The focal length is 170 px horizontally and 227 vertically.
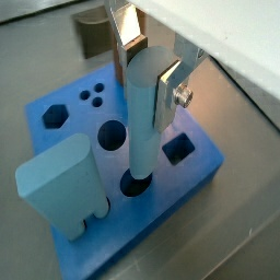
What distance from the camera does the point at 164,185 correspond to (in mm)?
222

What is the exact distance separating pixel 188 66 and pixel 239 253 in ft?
0.72

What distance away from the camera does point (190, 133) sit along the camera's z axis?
257 millimetres

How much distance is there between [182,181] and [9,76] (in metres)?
0.42

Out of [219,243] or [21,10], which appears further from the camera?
[21,10]

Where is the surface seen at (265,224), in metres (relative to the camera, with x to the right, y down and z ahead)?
(0.186, 0.091, 0.246)

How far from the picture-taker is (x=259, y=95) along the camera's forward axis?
1.136ft

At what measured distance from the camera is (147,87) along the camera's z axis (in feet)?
0.39

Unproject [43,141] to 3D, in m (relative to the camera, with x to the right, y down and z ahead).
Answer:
(-0.138, 0.000, 0.252)

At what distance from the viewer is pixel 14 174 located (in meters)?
0.28

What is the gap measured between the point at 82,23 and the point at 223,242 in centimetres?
40.4

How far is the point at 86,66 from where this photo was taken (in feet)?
1.34

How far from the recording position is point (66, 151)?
0.411ft

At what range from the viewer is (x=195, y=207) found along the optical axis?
0.26m

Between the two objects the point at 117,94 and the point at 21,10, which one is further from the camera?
the point at 21,10

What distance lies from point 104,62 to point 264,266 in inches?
16.10

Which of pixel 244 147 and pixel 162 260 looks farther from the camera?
pixel 244 147
